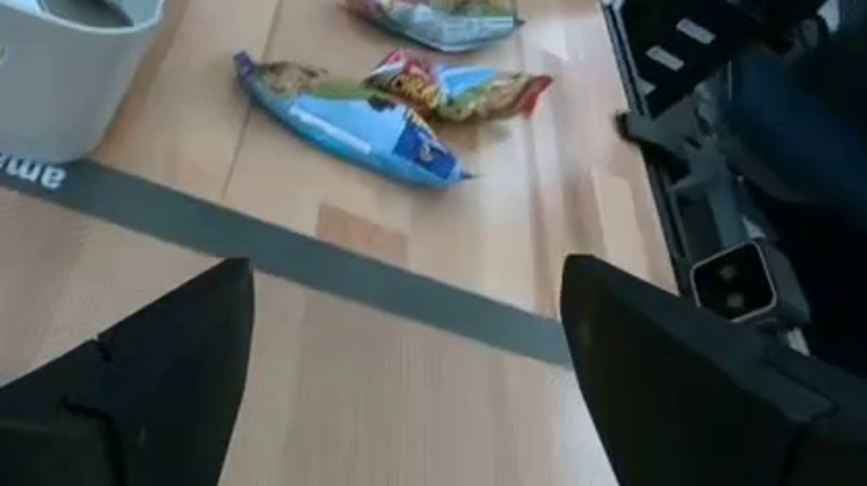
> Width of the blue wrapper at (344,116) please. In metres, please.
0.036 m
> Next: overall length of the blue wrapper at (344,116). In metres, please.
0.124 m
